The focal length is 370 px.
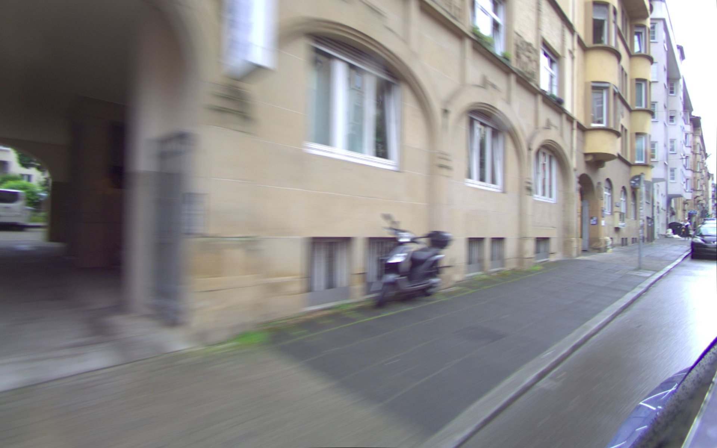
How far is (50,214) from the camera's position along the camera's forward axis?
12828 millimetres

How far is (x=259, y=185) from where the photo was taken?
14.9 ft

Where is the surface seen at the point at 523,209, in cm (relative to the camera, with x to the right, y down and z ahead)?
(468, -28, 1021)

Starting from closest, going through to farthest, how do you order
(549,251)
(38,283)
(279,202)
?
1. (279,202)
2. (38,283)
3. (549,251)

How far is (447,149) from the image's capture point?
7328 millimetres

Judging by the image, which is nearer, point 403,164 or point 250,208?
point 250,208

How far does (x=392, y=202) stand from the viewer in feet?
20.8

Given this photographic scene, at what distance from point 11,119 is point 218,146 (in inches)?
386

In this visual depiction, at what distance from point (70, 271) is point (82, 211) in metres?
1.29

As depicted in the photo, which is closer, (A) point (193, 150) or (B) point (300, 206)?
(A) point (193, 150)

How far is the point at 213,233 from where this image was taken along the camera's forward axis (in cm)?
397

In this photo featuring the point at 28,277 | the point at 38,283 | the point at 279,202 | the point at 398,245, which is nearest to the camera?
the point at 279,202

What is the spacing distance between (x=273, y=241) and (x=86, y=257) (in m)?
5.91

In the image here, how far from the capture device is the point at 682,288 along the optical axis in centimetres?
846

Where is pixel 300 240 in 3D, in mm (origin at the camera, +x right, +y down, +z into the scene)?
(-716, 272, 4972)

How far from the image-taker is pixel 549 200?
10.9 meters

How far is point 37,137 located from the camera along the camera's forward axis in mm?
11867

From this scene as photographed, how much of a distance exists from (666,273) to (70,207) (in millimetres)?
16271

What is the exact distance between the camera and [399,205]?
649 cm

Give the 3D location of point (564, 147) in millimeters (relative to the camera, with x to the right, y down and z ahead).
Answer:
(7183, -2359, 12605)

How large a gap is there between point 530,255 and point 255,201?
8.40 m

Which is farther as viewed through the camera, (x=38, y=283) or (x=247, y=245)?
(x=38, y=283)

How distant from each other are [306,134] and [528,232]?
7445 mm
